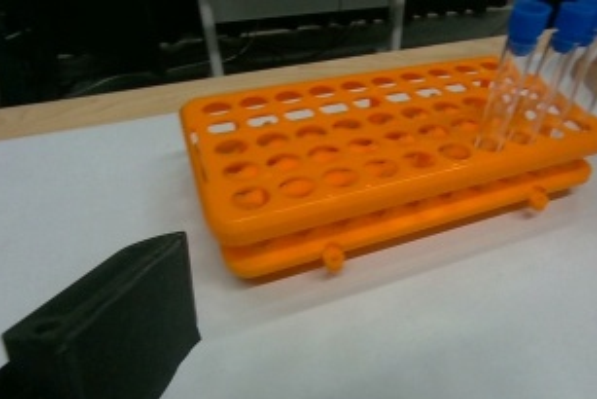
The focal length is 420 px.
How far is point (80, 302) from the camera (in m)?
0.063
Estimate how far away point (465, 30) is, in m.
2.252
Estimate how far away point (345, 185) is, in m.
0.210
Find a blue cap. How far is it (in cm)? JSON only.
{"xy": [522, 34], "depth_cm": 18.7}
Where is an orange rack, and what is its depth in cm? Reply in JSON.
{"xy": [339, 164], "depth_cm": 22.1}
